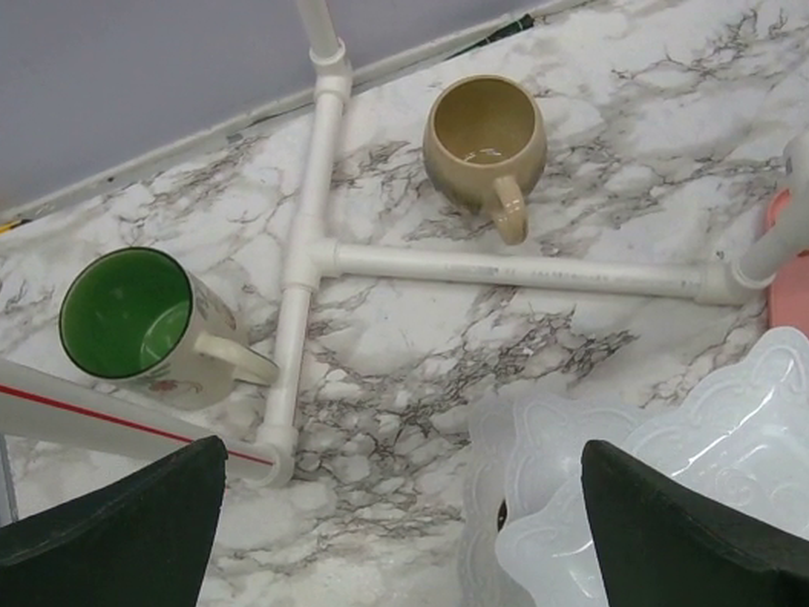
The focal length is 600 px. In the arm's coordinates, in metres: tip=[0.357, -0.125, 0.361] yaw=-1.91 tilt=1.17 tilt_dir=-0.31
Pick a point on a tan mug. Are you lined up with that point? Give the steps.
Tan mug: at (483, 137)
Spot straight below the gripper: (458, 525)
Gap right in the image ≈ 0.030 m
Gap up in the image ≈ 0.316 m
Image right, in the arm's axes = (cos(yaw), sin(yaw)) = (cos(-1.91), sin(-1.91)) = (-0.333, -0.943)
Image up, in the arm's axes = (-sin(yaw), cos(yaw)) = (0.943, -0.333)
Move = gap right * image right + gap up * image up = 0.030 * (-0.333, -0.943) + 0.316 * (0.943, -0.333) = (0.288, -0.134) m
Goal = tip + move = (0.357, -0.125) + (0.288, -0.134) = (0.645, -0.259) m
Distance to move = sqrt(0.288^2 + (-0.134)^2) = 0.318 m
Lined up (within 0.02 m)? 0.318 >= 0.02, so no
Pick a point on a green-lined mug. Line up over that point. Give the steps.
Green-lined mug: at (143, 328)
Spot straight below the gripper: (458, 525)
Gap right in the image ≈ -0.253 m
Gap up in the image ≈ 0.155 m
Image right, in the arm's axes = (cos(yaw), sin(yaw)) = (cos(-1.91), sin(-1.91)) = (-0.333, -0.943)
Image up, in the arm's axes = (-sin(yaw), cos(yaw)) = (0.943, -0.333)
Move = gap right * image right + gap up * image up = -0.253 * (-0.333, -0.943) + 0.155 * (0.943, -0.333) = (0.230, 0.187) m
Goal = tip + move = (0.357, -0.125) + (0.230, 0.187) = (0.587, 0.062) m
Distance to move = sqrt(0.230^2 + 0.187^2) = 0.296 m
Lined up to begin with (within 0.02 m)? 0.296 >= 0.02, so no
